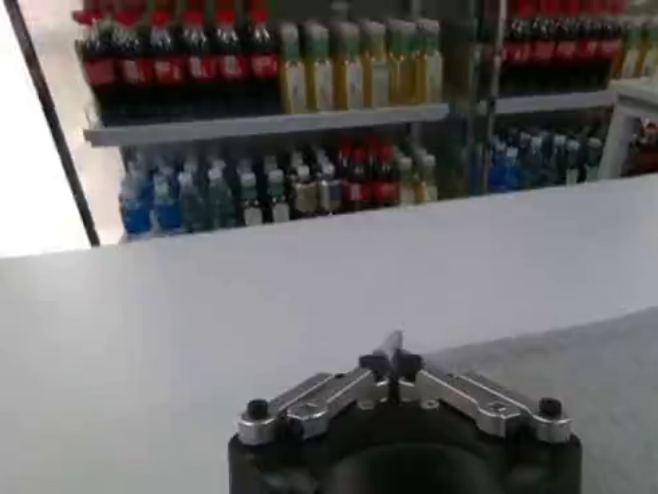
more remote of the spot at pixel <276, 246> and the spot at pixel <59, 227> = the spot at pixel <59, 227>
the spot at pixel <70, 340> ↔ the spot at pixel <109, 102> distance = 36.4in
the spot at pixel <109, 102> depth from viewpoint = 41.6in
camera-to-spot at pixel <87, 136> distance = 41.7in
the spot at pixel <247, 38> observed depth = 41.1in
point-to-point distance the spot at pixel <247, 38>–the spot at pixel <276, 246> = 32.6in
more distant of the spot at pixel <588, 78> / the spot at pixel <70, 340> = the spot at pixel <588, 78>
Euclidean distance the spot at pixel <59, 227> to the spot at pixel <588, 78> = 75.7in
